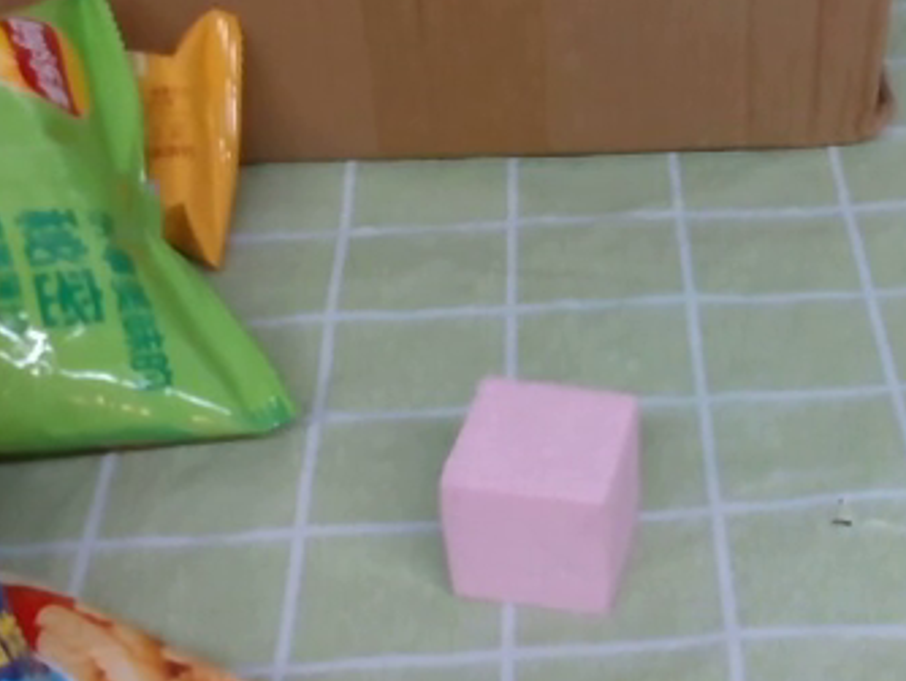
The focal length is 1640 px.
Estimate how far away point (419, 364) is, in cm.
43.4
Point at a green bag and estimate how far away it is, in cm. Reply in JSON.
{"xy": [28, 231], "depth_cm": 38.4}
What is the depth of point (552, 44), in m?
0.479
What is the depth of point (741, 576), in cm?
37.8
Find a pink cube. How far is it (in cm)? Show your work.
Location: (543, 495)
Opposite edges: (524, 602), (553, 387)
Size in pixels = sqrt((553 - 524)^2 + (602 - 387)^2) = 217 px
Actual size: about 4.9 cm
Depth = focal length * actual size / size in pixels = 1640 * 4.9 / 217 = 37.0 cm
